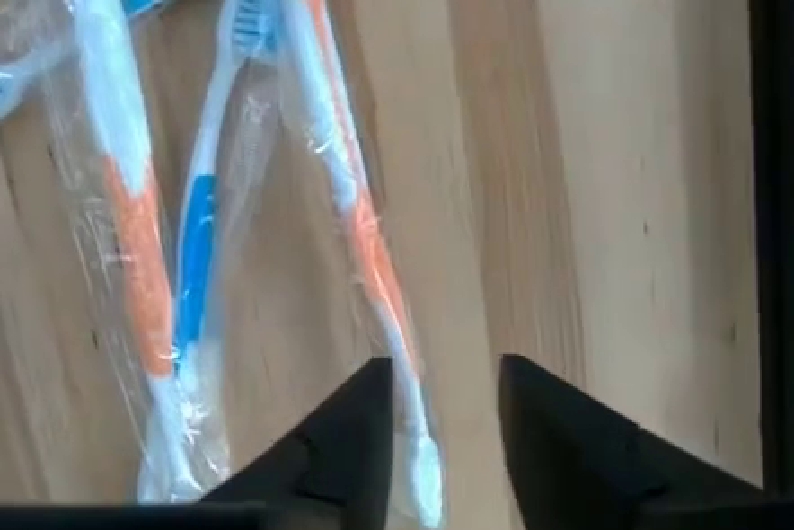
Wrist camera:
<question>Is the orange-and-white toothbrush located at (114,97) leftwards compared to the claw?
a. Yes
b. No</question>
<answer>a.</answer>
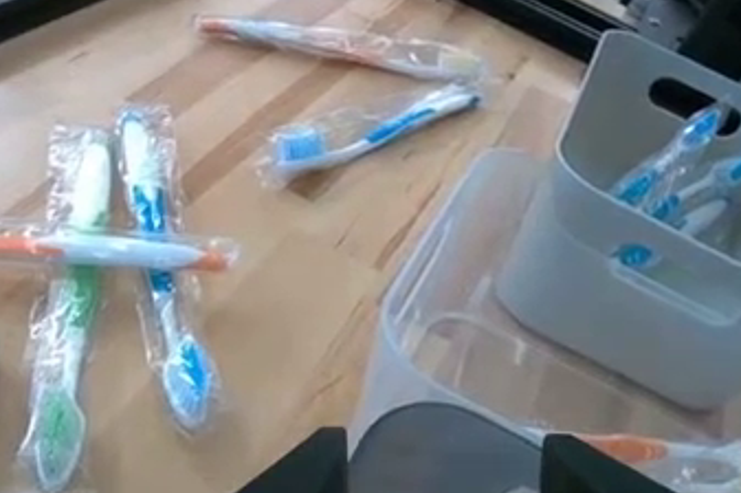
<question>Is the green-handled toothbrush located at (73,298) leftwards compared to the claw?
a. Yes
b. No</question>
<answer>a.</answer>
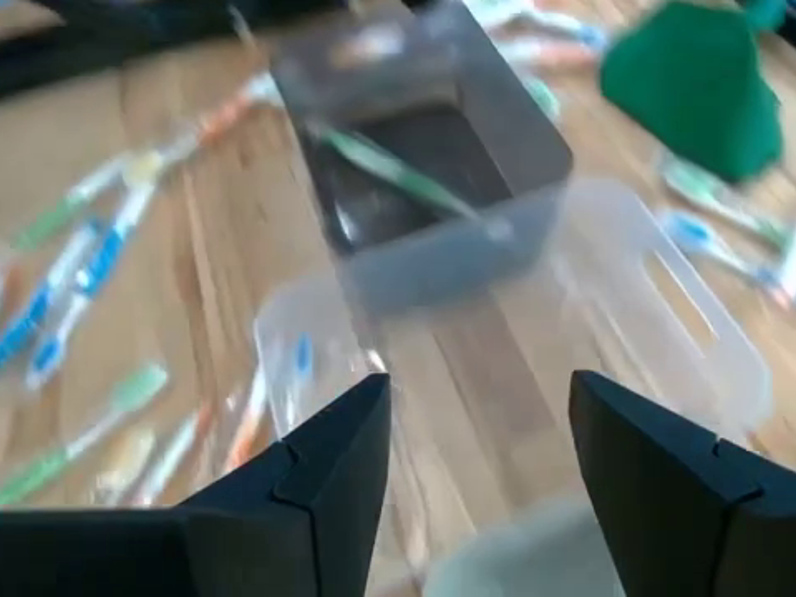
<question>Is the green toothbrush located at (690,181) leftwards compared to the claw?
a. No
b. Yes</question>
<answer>a.</answer>
